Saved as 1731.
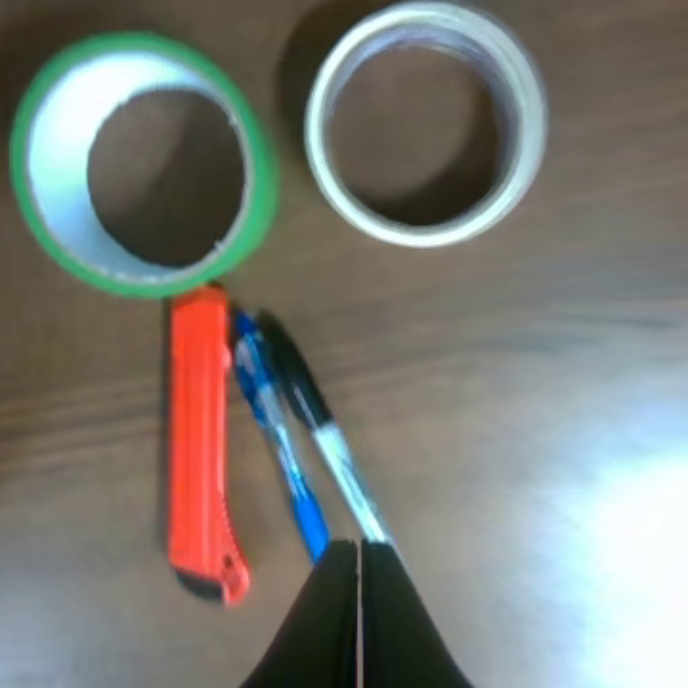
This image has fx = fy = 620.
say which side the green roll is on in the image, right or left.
Left.

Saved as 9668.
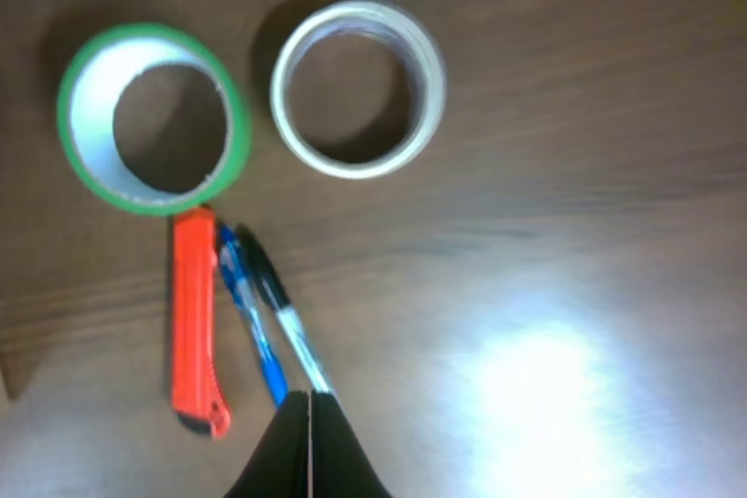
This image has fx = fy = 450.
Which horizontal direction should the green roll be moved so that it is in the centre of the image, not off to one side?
Right.

